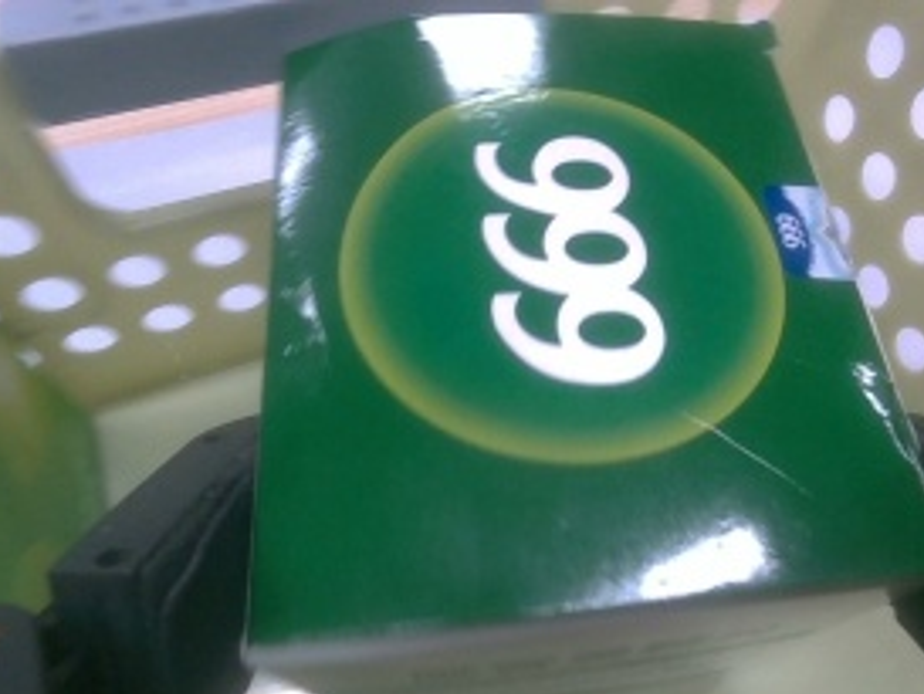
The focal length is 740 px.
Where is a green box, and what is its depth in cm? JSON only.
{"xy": [594, 489], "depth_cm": 6.7}
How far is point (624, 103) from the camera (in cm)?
8.6
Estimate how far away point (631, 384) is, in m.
0.072
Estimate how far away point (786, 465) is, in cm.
7.0
